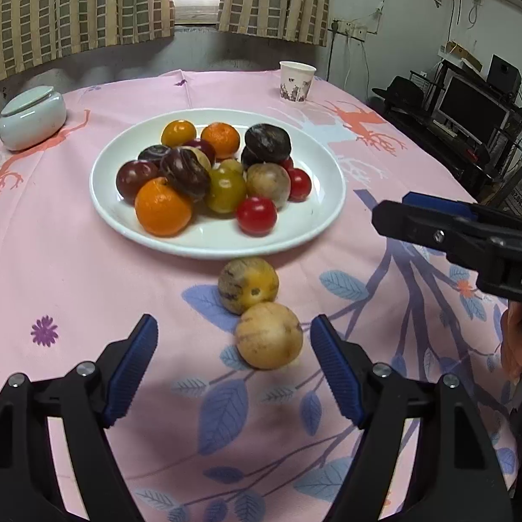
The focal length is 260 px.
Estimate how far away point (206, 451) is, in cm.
11.8
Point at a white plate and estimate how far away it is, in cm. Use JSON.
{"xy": [208, 237], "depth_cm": 21.2}
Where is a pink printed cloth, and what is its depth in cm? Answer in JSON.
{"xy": [20, 279], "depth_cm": 17.3}
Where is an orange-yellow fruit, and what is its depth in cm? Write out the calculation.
Pixel: (163, 210)
Opposite edges: (145, 228), (177, 191)
Size in pixels = √((177 − 145)² + (228 − 191)²) = 49 px
Physical size ≈ 3.7 cm
Depth = focal length × physical size / size in pixels = 260 × 3.7 / 49 = 19.6 cm
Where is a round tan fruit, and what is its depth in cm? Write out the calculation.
Pixel: (248, 281)
Opposite edges: (219, 294), (275, 271)
Size in pixels = √((275 − 219)² + (294 − 271)²) = 61 px
Physical size ≈ 3.9 cm
Depth = focal length × physical size / size in pixels = 260 × 3.9 / 61 = 16.6 cm
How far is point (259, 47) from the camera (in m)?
0.873
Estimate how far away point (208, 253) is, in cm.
16.6
